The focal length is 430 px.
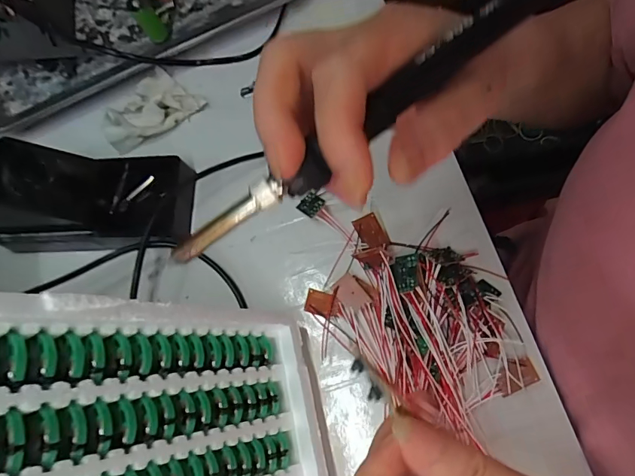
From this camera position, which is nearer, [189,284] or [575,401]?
[575,401]

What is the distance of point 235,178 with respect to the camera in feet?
1.24

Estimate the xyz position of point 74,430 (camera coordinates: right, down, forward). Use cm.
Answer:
(-10.3, 8.4, 19.4)

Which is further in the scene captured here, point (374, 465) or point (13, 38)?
point (13, 38)

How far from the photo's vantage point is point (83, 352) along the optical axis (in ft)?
0.70

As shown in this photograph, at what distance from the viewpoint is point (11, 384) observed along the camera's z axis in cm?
18.7

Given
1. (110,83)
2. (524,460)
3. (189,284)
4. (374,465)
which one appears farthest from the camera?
(110,83)

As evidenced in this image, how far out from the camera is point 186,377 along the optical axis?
244 mm

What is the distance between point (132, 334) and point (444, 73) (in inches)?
7.73

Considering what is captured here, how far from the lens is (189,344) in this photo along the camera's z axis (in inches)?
10.07

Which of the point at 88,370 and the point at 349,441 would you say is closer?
the point at 88,370

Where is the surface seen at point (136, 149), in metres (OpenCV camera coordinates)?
(-0.153, -0.074, 0.408)

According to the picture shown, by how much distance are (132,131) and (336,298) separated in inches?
9.02

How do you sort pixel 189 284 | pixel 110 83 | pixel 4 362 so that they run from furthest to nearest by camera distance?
pixel 110 83 → pixel 189 284 → pixel 4 362

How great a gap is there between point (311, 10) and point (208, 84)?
4.80 inches

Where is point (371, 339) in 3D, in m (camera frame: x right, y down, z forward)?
(0.041, 0.076, 0.308)

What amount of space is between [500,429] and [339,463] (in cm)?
11.4

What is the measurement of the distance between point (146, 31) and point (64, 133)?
123 mm

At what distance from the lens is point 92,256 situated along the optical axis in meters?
0.38

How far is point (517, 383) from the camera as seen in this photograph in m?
0.27

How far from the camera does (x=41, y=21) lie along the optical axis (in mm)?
439

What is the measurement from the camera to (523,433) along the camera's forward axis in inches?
10.44
